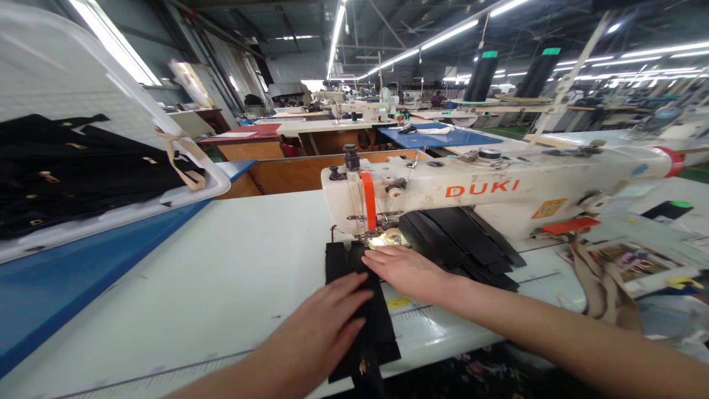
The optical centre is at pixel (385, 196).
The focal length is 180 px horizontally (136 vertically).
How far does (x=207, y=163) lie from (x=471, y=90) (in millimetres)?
732

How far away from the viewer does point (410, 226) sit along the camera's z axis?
1.304 feet

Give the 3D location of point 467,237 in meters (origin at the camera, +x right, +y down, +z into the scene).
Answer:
(0.156, 0.105, 0.341)

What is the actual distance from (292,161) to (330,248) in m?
0.836

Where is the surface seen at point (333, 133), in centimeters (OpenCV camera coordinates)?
(-64.2, -102.7, 220.7)

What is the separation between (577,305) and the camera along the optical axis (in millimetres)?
256

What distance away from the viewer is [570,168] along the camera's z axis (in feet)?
0.813

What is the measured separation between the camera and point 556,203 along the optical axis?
293mm

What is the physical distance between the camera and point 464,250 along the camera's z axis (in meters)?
0.315

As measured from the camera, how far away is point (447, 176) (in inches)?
8.62

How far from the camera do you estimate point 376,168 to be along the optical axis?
227mm

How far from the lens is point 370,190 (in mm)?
169

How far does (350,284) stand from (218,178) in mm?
536

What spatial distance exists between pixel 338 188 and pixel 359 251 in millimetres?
204

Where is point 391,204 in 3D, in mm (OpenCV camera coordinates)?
(8, 13, 223)

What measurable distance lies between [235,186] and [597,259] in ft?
4.145

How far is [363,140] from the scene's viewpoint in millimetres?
1773
